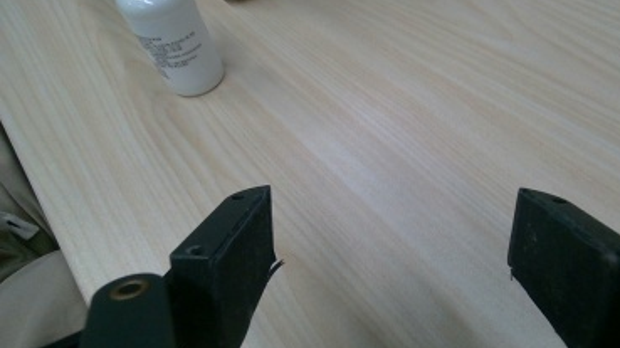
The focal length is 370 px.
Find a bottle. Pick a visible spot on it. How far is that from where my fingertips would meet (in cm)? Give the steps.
Where the fingertips would meet: at (384, 203), depth ≈ 11.2 cm
Bottle: at (172, 34), depth ≈ 16.4 cm
Forward = object depth - fingertip depth = 16.4 - 11.2 = 5.2 cm
Right of the fingertips ≈ -9.2 cm
Down from the fingertips ≈ -7.3 cm
Straight-line distance = √(forward² + right² + down²) = √(5.2² + (-9.2)² + (-7.3)²) = 12.8 cm
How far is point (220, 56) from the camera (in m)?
0.212
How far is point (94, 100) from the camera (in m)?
0.199
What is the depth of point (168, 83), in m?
0.188
